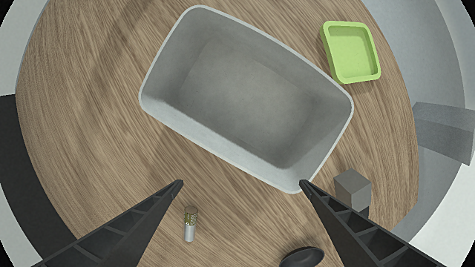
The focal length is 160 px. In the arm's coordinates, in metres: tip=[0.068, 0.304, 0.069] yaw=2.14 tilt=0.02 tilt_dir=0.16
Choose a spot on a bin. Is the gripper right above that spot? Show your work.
Bin: at (246, 98)
Going straight down, the gripper lands at: (242, 144)
Offset right in the image ≈ 0.005 m
Offset up in the image ≈ 0.058 m
Image right, in the arm's axes = (cos(yaw), sin(yaw)) = (cos(2.14), sin(2.14)) = (-0.539, 0.842)
Image up, in the arm's axes = (-sin(yaw), cos(yaw)) = (-0.842, -0.539)
Move = offset right * image right + offset up * image up = 0.005 * (-0.539, 0.842) + 0.058 * (-0.842, -0.539) = (-0.052, -0.027) m
New position = tip + move = (0.068, 0.304) + (-0.052, -0.027) = (0.016, 0.277) m
Length of the move = sqrt((-0.052)^2 + (-0.027)^2) = 0.059 m
Lined up (within 0.02 m)? 0.059 >= 0.02, so no
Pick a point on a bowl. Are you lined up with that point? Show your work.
Bowl: at (303, 257)
Going straight down, the gripper lands at: (242, 144)
Offset right in the image ≈ 0.132 m
Offset up in the image ≈ -0.255 m
Image right, in the arm's axes = (cos(yaw), sin(yaw)) = (cos(2.14), sin(2.14)) = (-0.539, 0.842)
Image up, in the arm's axes = (-sin(yaw), cos(yaw)) = (-0.842, -0.539)
Move = offset right * image right + offset up * image up = 0.132 * (-0.539, 0.842) + (-0.255) * (-0.842, -0.539) = (0.144, 0.249) m
New position = tip + move = (0.068, 0.304) + (0.144, 0.249) = (0.212, 0.553) m
Length of the move = sqrt(0.144^2 + 0.249^2) = 0.288 m
Lined up (within 0.02 m)? 0.288 >= 0.02, so no
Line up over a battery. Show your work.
Battery: at (190, 223)
Going straight down, the gripper lands at: (242, 144)
Offset right in the image ≈ -0.079 m
Offset up in the image ≈ -0.125 m
Image right, in the arm's axes = (cos(yaw), sin(yaw)) = (cos(2.14), sin(2.14)) = (-0.539, 0.842)
Image up, in the arm's axes = (-sin(yaw), cos(yaw)) = (-0.842, -0.539)
Move = offset right * image right + offset up * image up = -0.079 * (-0.539, 0.842) + (-0.125) * (-0.842, -0.539) = (0.148, 0.001) m
New position = tip + move = (0.068, 0.304) + (0.148, 0.001) = (0.216, 0.305) m
Length of the move = sqrt(0.148^2 + 0.001^2) = 0.148 m
Lined up already (within 0.02 m)? 0.148 >= 0.02, so no
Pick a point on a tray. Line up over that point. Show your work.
Tray: at (350, 51)
Going straight down, the gripper lands at: (242, 144)
Offset right in the image ≈ 0.160 m
Offset up in the image ≈ 0.136 m
Image right, in the arm's axes = (cos(yaw), sin(yaw)) = (cos(2.14), sin(2.14)) = (-0.539, 0.842)
Image up, in the arm's axes = (-sin(yaw), cos(yaw)) = (-0.842, -0.539)
Move = offset right * image right + offset up * image up = 0.160 * (-0.539, 0.842) + 0.136 * (-0.842, -0.539) = (-0.201, 0.061) m
New position = tip + move = (0.068, 0.304) + (-0.201, 0.061) = (-0.133, 0.365) m
Length of the move = sqrt((-0.201)^2 + 0.061^2) = 0.210 m
Lined up already (within 0.02 m)? 0.210 >= 0.02, so no
